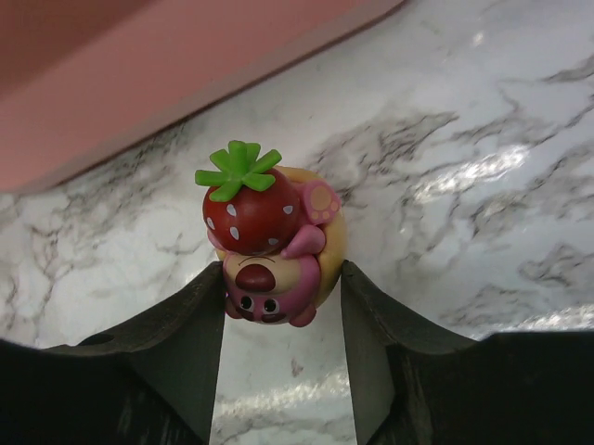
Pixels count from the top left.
Along the camera's viewing axis, pixel (91,37) is 21.6 centimetres out.
From the viewpoint of this photo, pixel (179,303) is 10.0 centimetres away.
Looking through the camera, pixel (462,102) is about 17.8 centimetres away.
By my estimate, pixel (168,402) is 7.6 centimetres from the camera.
In this image, the depth of pixel (82,201) is roughly 24.7 centimetres.
The depth of pixel (305,323) is 13.8 centimetres.
From where the picture was taken, pixel (577,218) is about 16.0 centimetres away.
